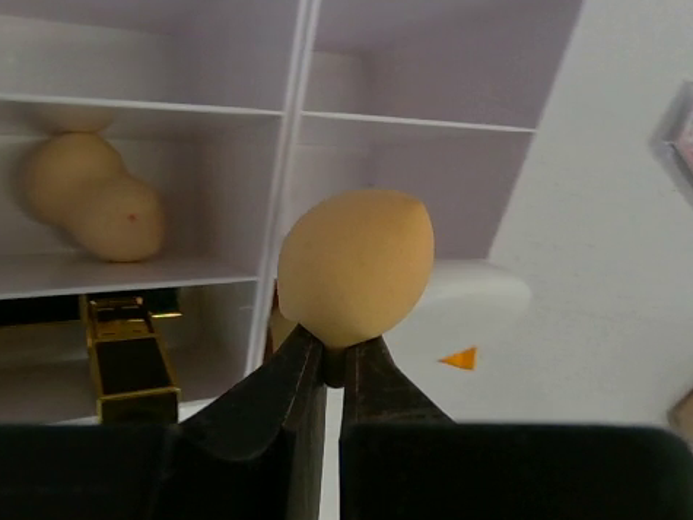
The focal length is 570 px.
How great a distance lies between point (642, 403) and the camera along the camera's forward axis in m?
0.439

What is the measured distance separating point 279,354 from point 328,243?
2.4cm

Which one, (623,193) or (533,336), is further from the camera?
(623,193)

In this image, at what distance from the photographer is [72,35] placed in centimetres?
23.4

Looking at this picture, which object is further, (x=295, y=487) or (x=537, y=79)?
(x=537, y=79)

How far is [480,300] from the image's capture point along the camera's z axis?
0.655 ft

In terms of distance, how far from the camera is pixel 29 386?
0.215 metres

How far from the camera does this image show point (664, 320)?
1.439ft

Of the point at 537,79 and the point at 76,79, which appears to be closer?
the point at 537,79

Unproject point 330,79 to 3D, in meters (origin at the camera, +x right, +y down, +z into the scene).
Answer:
(-0.008, -0.090, 0.289)

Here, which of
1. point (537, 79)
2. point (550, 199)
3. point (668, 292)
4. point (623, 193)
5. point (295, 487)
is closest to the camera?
point (295, 487)

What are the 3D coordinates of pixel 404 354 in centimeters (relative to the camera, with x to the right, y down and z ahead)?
(2.2, 3.5, 21.1)

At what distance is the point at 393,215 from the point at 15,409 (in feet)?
0.504

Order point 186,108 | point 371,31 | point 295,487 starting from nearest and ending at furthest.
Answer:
point 295,487 → point 186,108 → point 371,31

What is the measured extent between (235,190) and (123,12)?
0.306ft

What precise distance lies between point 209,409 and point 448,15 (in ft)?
0.622

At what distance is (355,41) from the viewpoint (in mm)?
269

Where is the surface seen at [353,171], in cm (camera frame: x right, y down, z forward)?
(0.4, -4.6, 29.8)

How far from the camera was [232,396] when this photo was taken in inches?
3.63

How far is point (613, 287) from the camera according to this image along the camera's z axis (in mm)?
406

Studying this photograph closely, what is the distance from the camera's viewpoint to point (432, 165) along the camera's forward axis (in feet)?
0.844

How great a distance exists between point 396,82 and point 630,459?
0.852 feet

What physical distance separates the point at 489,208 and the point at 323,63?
0.388 feet
